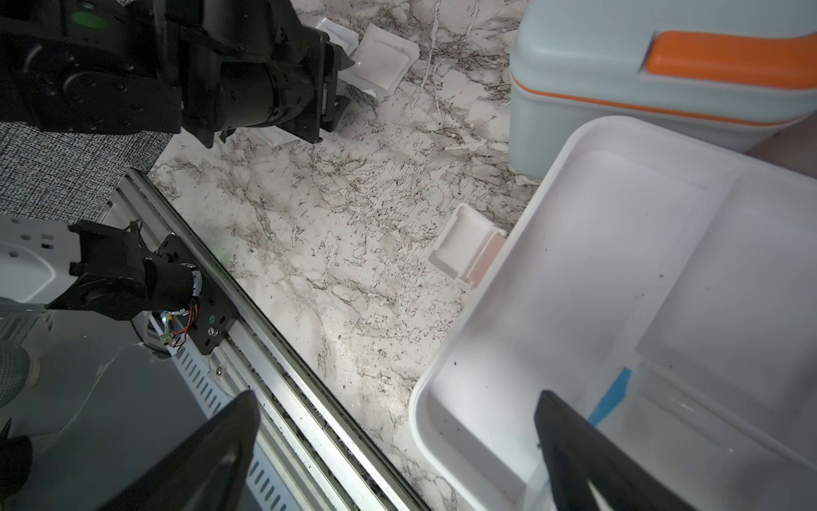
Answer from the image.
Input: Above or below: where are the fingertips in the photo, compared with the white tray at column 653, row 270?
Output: Below
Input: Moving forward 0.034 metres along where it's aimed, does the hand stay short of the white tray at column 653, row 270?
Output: yes
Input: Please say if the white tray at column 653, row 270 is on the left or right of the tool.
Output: Right!
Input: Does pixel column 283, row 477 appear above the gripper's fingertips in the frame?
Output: No
